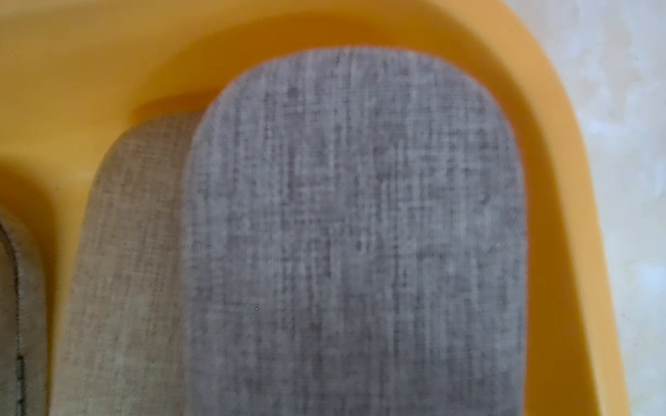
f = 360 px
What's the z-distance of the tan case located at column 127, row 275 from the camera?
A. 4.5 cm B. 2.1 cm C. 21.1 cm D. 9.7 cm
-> D.
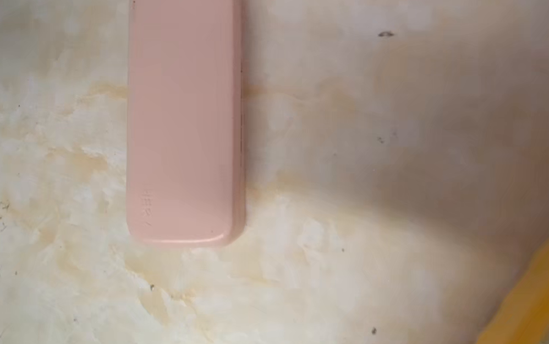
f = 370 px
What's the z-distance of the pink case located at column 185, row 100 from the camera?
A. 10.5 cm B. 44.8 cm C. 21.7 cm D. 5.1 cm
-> C.
